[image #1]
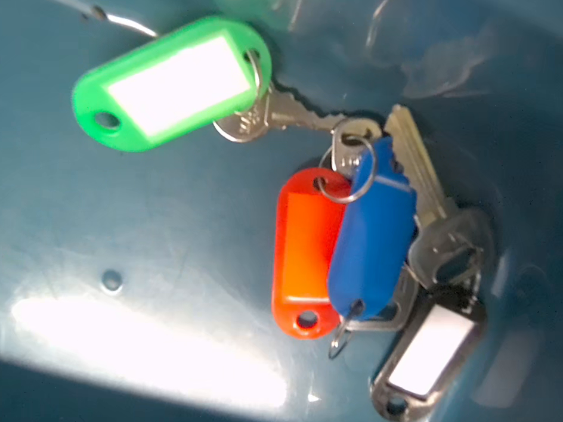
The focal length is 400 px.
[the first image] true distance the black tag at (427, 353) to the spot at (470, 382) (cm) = 2
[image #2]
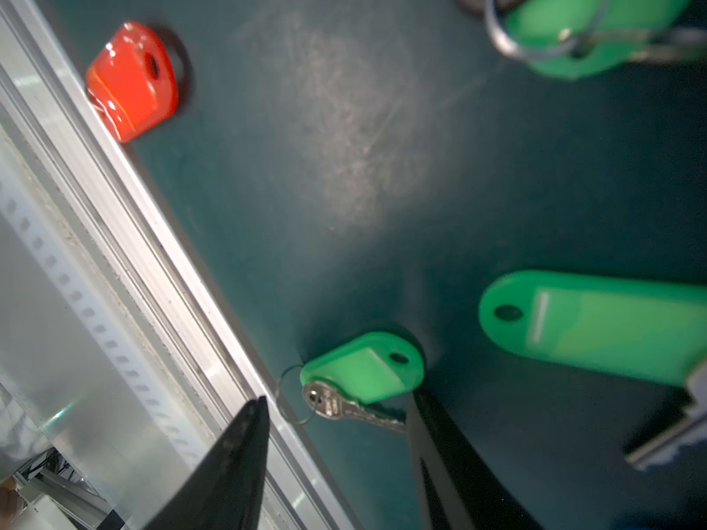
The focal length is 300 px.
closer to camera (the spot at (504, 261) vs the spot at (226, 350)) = spot at (504, 261)
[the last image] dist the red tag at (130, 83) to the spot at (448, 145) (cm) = 9
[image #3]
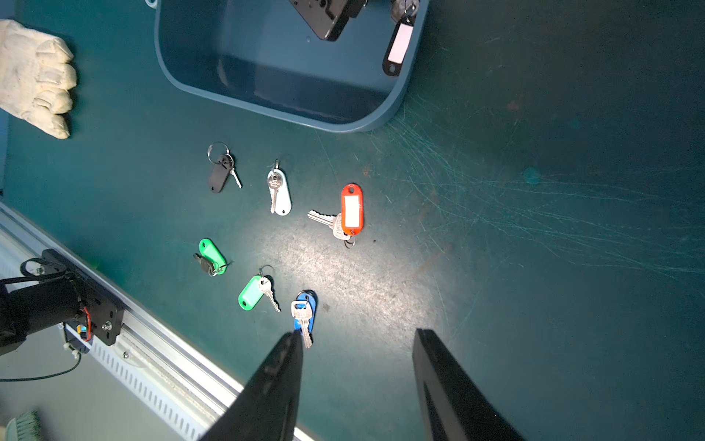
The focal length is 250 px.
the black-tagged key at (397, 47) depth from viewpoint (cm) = 22
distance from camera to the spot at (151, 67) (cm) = 33
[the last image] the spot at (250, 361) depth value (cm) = 31
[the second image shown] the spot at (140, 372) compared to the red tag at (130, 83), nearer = red tag at (130, 83)
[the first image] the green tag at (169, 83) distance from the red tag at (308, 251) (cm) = 5
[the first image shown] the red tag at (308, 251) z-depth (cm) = 11
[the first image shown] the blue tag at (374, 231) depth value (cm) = 11
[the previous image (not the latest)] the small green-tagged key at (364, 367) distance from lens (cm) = 10
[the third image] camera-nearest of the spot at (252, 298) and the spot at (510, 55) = spot at (510, 55)
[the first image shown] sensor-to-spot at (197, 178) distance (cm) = 11
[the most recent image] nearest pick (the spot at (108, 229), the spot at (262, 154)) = spot at (262, 154)
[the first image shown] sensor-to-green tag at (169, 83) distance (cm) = 10
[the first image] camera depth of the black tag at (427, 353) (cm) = 12
